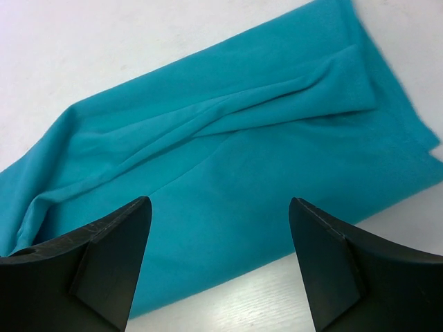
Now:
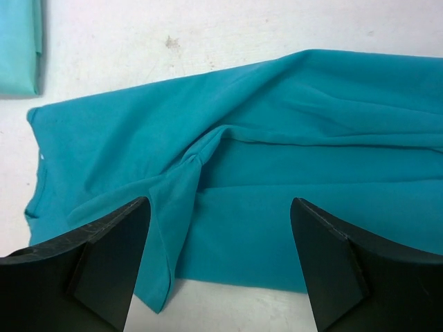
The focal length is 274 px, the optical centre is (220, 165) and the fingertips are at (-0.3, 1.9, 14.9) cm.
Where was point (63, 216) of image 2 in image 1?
out of view
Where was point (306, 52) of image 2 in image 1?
[69, 109]
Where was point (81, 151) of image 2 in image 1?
out of view
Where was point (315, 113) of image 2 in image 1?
[101, 151]
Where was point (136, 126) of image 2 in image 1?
out of view
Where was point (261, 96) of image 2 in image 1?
[64, 157]
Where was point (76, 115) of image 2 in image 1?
out of view
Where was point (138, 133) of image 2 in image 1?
out of view
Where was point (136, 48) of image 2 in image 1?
out of view
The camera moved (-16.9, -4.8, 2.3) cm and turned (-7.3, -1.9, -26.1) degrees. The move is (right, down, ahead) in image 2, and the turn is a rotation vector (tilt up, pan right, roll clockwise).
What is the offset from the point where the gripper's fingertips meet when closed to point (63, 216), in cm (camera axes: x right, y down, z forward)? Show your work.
Match in image 1: out of view, so can't triangulate
Estimated depth ≈ 30.9 cm
Right of the camera ≈ -17.9 cm
Down from the camera ≈ 5.8 cm
Offset = (right, down, depth) - fingertips = (-17.9, 5.8, 30.9) - (-0.3, 1.9, 14.9) = (-17.6, 3.9, 16.0) cm
Between the fingers? no
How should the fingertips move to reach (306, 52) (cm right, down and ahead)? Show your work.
Match in image 1: (69, 109)
Lens distortion: small
With the camera's turn undone = (69, 109) rotated by (7.3, 1.9, 26.1) degrees = (122, 12)
Shift in x = 122 - 306 = -184 px
Pixels from centre = 122 - 220 = -98 px
Depth = (focal length × move right - pixels from centre × move ahead) / shift = (274 × (-16.9) - (-98) × 2.3) / (-184) = (-4630.6 - (-225.4)) / (-184) = -4405.2 / (-184) = 23.9 cm
Right of the camera ≈ 7.6 cm
Down from the camera ≈ -10.0 cm
Offset = (right, down, depth) - fingertips = (7.6, -10.0, 23.9) - (-0.3, 1.9, 14.9) = (7.9, -11.9, 9.0) cm
Between the fingers? no
